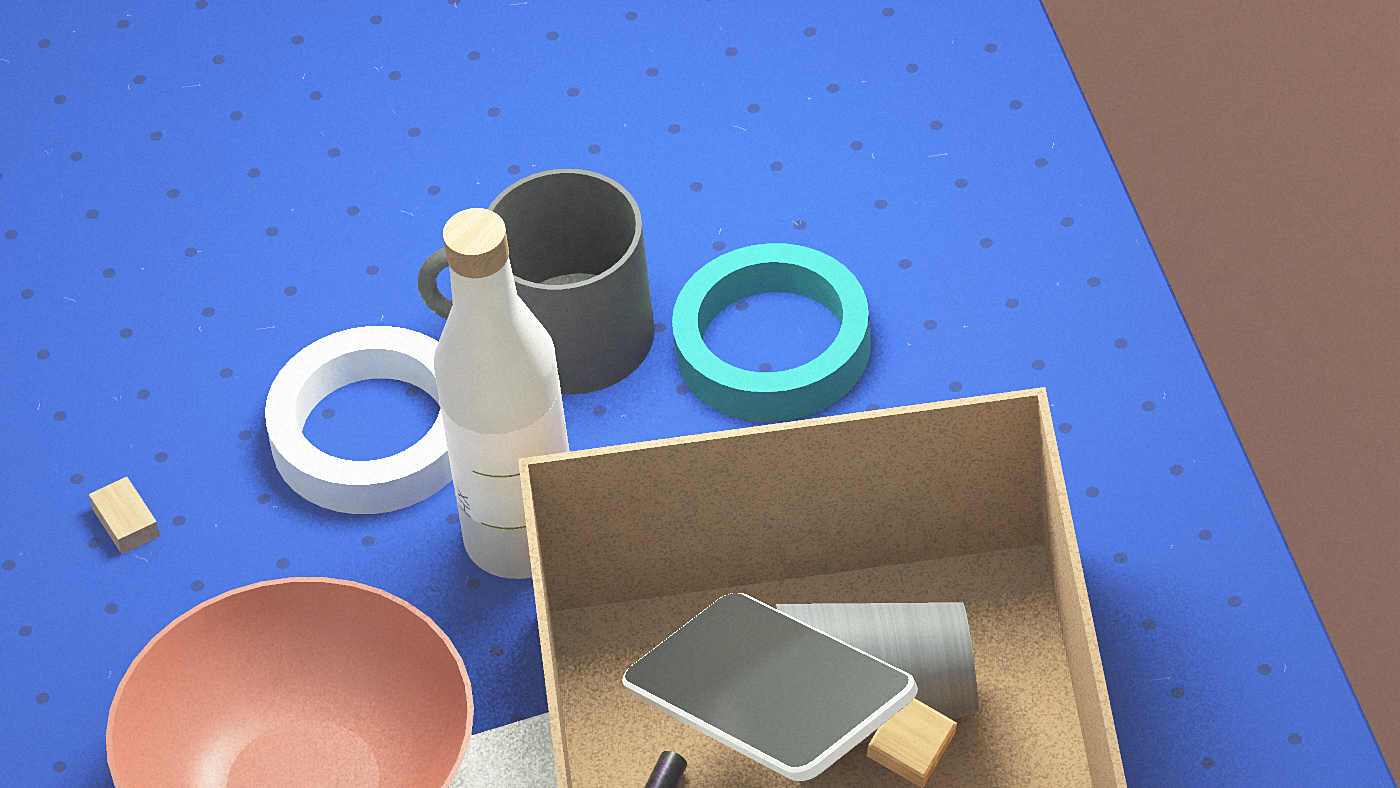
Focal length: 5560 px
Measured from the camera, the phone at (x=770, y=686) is 8.6 feet away.
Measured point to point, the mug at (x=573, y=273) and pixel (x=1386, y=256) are 4.4 feet apart.
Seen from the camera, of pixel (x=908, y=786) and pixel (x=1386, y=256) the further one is pixel (x=1386, y=256).
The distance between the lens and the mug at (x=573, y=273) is 9.7 feet.
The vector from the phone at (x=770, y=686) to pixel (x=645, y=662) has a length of 0.3 feet.
